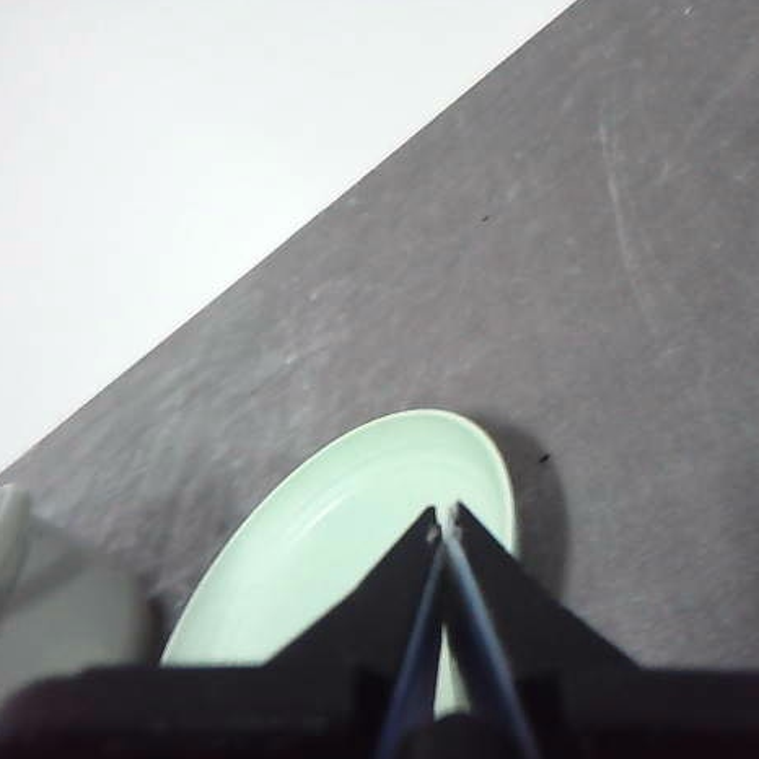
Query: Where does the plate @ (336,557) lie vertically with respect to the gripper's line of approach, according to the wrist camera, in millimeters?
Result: Down by 133 mm.
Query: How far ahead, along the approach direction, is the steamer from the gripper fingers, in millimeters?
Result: 139 mm.
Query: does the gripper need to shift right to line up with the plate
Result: No.
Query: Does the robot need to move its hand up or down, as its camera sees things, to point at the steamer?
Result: Down.
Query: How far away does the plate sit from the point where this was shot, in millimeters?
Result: 350 mm.
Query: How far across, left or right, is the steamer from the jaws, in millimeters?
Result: Left by 188 mm.
